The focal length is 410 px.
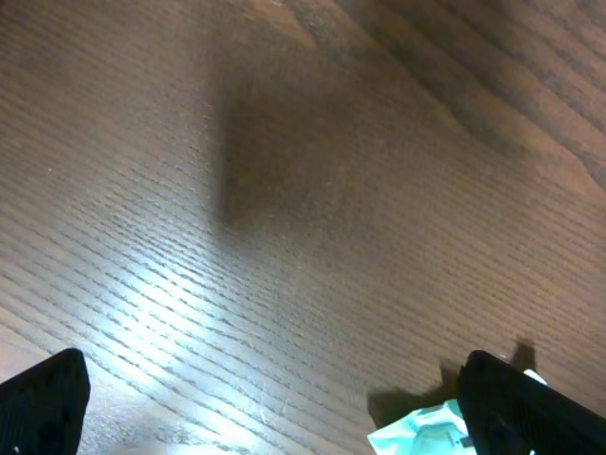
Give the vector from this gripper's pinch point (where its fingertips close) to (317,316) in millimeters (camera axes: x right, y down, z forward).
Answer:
(15, 8, 99)

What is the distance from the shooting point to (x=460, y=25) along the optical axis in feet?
0.60

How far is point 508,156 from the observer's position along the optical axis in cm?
19.3

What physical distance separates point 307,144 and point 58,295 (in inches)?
5.27

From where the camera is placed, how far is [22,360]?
0.18 metres

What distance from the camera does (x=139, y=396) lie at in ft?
0.63

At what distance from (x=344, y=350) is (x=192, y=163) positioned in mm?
112

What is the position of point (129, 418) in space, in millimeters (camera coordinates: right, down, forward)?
(-84, 93, 192)

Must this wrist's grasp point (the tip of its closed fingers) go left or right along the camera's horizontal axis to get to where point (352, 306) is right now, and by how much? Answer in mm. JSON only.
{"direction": "right", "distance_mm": 31}

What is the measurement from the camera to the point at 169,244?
18.3cm

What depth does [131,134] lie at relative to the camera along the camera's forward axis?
175 millimetres

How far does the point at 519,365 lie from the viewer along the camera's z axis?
207 mm

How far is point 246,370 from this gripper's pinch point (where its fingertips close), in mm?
107

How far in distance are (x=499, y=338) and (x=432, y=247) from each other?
0.186 ft

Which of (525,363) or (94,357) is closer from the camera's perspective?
(94,357)

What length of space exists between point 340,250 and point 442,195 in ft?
0.17

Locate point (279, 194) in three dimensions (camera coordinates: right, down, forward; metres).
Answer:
(-0.011, -0.015, 0.185)

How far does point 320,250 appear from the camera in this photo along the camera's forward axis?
0.624ft

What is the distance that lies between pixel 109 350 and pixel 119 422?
37mm

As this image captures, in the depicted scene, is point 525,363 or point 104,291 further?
point 525,363

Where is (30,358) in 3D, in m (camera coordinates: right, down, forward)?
(-0.129, 0.062, 0.184)

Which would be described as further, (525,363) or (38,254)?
(525,363)

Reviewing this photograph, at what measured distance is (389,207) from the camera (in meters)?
0.19

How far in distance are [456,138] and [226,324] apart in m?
0.14

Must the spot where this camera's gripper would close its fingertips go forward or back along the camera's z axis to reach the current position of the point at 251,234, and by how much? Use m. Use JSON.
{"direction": "forward", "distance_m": 0.091}
